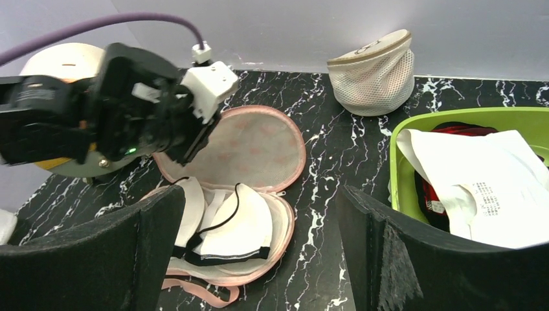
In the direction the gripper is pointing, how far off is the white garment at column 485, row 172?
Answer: Around 11.2 cm to go.
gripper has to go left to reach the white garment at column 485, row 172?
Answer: nope
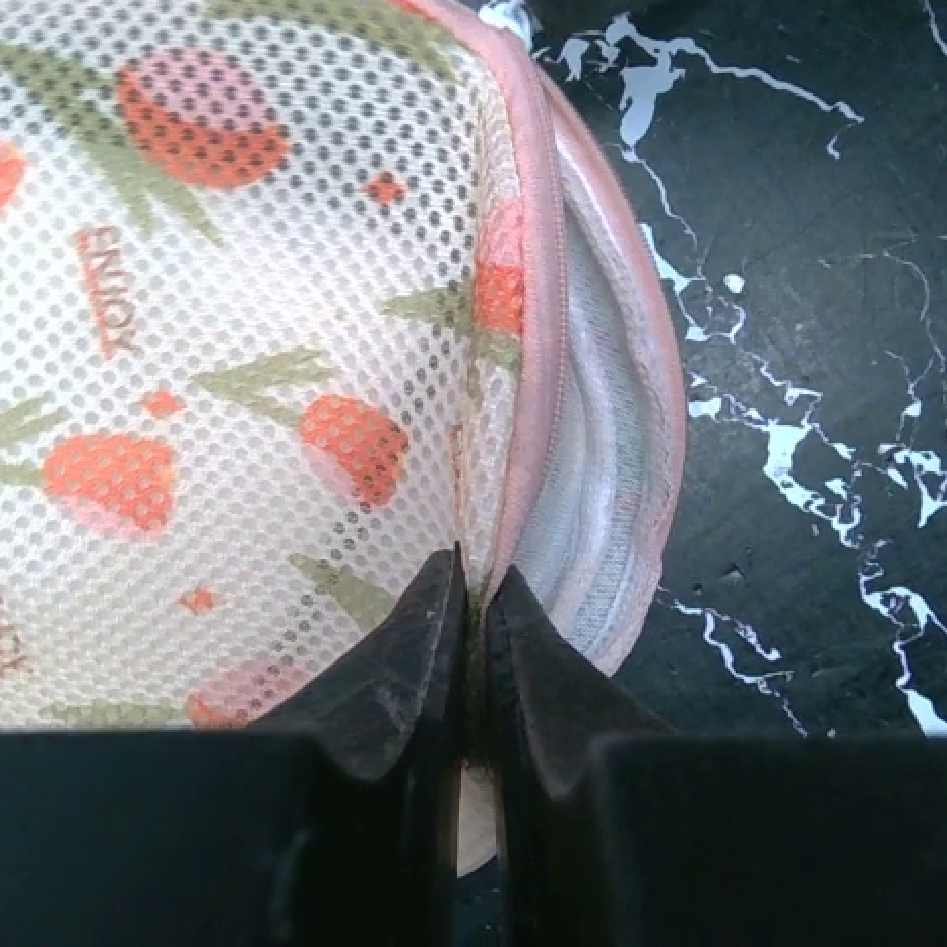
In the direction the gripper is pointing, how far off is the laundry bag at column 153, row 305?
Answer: Around 3.2 cm to go.
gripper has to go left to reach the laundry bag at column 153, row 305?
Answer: yep
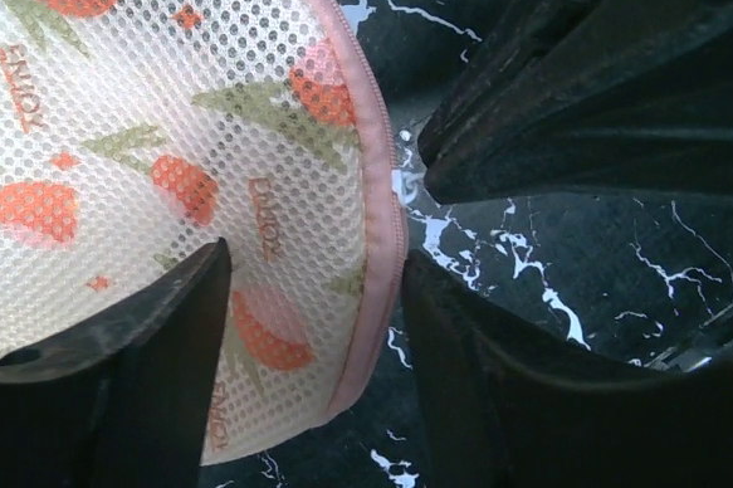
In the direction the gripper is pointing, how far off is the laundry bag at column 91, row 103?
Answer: Around 2.8 cm to go.
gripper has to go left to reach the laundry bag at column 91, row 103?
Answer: yep
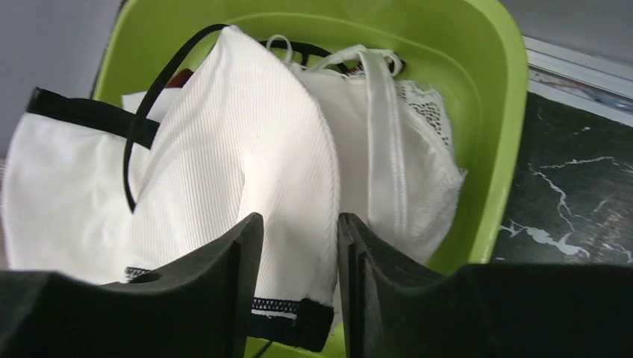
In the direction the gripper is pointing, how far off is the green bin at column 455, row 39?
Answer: Around 10.8 cm to go.
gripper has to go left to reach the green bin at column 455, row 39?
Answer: nope
